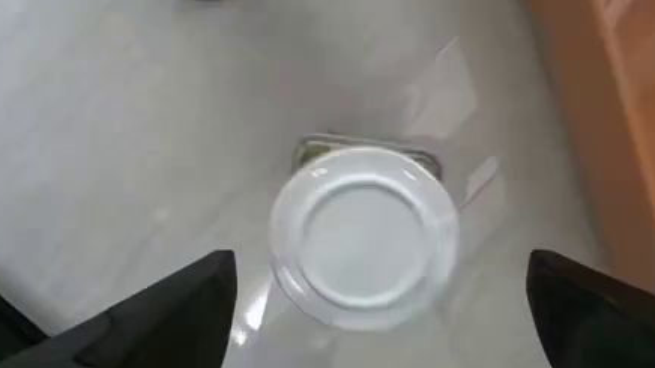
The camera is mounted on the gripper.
* **the white-lidded spice jar at (364, 242) camera depth:** 4.4 in
* **pixel (498, 18) depth:** 8.2 in
* **Distance (the white-lidded spice jar at (364, 242), pixel (415, 24)):** 5.2 in
* **depth at pixel (415, 24):** 8.3 in
